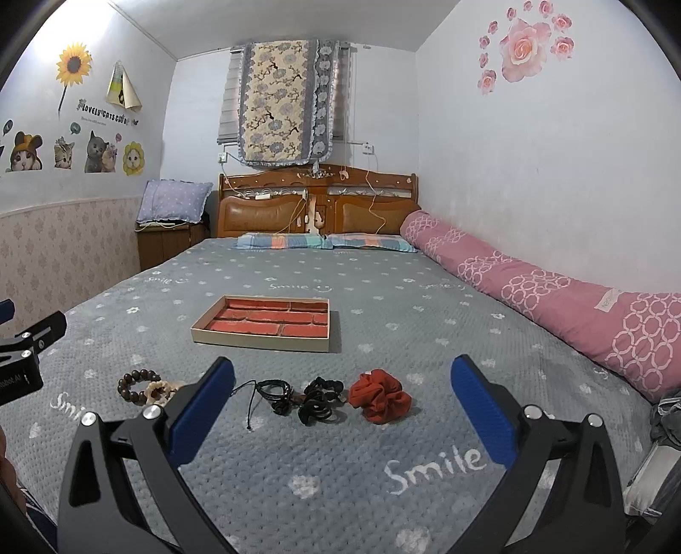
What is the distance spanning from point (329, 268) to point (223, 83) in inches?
88.22

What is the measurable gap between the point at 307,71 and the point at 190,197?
1.547 m

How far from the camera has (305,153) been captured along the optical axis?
80.15 inches

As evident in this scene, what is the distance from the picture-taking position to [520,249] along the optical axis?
1023 mm

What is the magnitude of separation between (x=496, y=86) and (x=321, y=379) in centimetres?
163.4

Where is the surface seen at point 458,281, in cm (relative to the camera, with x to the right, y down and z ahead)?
(56.0, 0.5, 117.5)

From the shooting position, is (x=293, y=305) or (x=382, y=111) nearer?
(x=293, y=305)

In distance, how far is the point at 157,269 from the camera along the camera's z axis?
1103 millimetres

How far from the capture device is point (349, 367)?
50.8cm

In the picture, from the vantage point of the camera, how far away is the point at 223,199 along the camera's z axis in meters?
2.093

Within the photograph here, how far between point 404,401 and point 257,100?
8.154 ft

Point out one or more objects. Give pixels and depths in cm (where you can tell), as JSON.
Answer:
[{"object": "hair clip", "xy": [319, 401], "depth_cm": 37.8}, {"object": "bead bracelet", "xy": [136, 386]}, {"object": "orange-red scrunchie", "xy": [379, 396], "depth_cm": 34.6}, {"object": "pink quilt", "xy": [553, 290], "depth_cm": 65.8}, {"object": "cord necklace", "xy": [275, 394]}, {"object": "tray", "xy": [266, 322], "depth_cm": 67.9}]

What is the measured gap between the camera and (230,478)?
233 mm

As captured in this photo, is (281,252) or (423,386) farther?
(281,252)

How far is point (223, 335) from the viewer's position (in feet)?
1.777

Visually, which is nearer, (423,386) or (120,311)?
(423,386)

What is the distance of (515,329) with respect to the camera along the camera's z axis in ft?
2.123

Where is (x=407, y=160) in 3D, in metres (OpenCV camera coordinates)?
(0.618, -1.119, 2.221)
